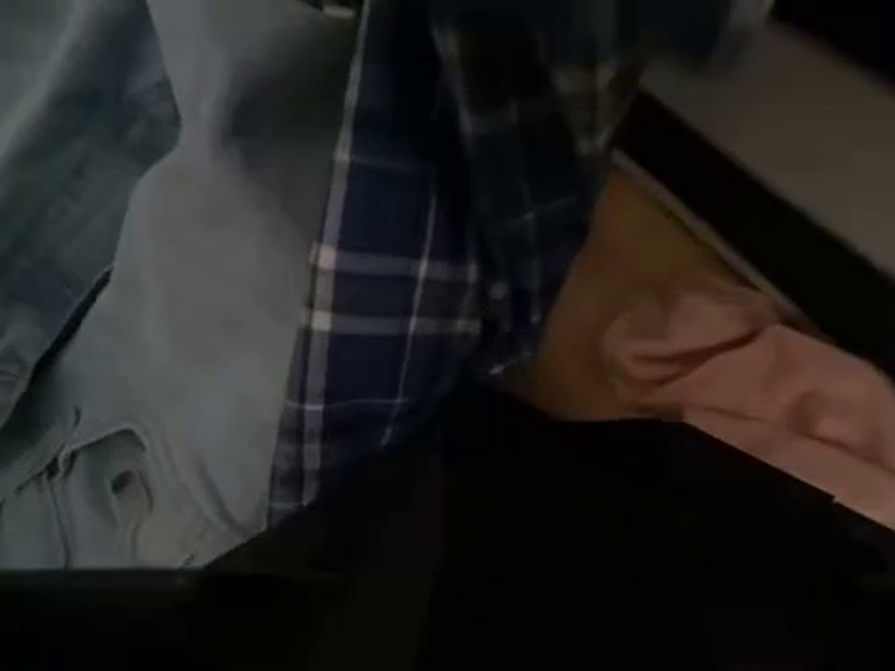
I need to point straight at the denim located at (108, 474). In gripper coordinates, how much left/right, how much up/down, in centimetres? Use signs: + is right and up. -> (-17.6, -8.9)
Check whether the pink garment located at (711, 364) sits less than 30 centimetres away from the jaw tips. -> Yes.
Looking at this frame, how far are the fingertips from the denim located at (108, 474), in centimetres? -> 23.6
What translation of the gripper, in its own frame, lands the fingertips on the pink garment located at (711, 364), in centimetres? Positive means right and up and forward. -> (8.3, -4.5, 14.5)
